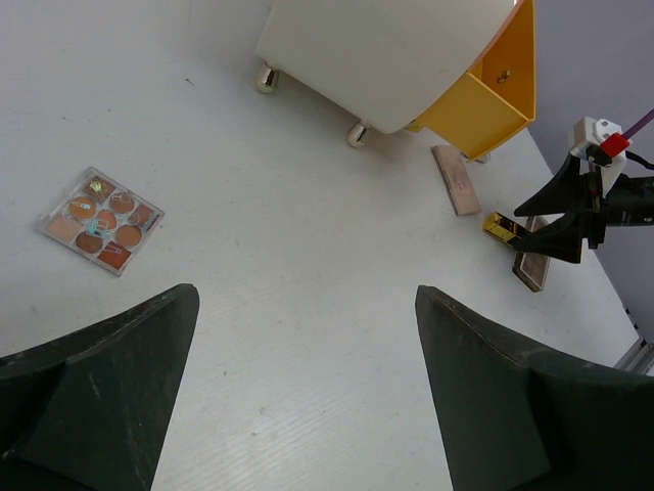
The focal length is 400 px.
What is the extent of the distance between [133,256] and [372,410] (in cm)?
26.2

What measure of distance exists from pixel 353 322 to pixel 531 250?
0.287m

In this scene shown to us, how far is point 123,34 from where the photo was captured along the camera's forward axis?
1.288 feet

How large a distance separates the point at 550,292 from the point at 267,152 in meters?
0.462

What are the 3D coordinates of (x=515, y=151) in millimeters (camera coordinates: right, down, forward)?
(332, -165, 675)

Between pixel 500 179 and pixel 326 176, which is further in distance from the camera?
pixel 500 179

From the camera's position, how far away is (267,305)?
0.373 meters

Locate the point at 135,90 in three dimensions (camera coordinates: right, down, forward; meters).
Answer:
(-0.175, -0.151, 0.379)

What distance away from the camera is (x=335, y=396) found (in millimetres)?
376

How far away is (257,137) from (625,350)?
66.1 cm

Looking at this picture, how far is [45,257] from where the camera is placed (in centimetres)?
30.0

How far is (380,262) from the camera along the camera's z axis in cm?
45.5

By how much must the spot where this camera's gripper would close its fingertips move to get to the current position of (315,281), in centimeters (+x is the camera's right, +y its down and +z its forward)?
(0.1, 1.6, 25.7)

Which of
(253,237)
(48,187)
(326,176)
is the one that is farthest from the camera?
(326,176)

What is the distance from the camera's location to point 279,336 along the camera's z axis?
36.9cm

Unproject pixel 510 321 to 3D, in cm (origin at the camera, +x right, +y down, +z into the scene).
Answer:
(25.3, 9.6, 52.8)

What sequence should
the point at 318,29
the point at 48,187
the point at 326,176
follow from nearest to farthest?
the point at 48,187 < the point at 318,29 < the point at 326,176

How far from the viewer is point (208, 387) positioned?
12.83 inches

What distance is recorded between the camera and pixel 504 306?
0.531 meters

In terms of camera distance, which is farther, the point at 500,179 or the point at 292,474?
the point at 500,179

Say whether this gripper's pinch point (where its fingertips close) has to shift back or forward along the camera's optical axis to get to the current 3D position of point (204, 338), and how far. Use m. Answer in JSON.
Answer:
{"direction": "forward", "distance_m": 0.188}

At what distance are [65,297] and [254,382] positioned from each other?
0.163 metres

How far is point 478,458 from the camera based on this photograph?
0.298 feet

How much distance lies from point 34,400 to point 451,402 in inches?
3.81

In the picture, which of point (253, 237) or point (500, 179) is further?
point (500, 179)

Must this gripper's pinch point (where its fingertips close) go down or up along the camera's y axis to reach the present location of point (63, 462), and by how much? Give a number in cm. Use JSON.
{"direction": "down", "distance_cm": 2.4}

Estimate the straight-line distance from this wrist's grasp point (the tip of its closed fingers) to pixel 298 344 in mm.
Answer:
238
